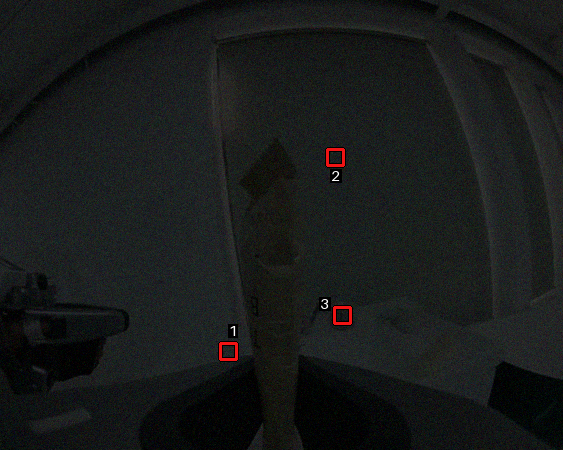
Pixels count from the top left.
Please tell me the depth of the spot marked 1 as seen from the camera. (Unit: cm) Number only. 60.2
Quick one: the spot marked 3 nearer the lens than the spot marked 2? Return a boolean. true
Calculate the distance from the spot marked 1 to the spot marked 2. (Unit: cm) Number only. 98.7
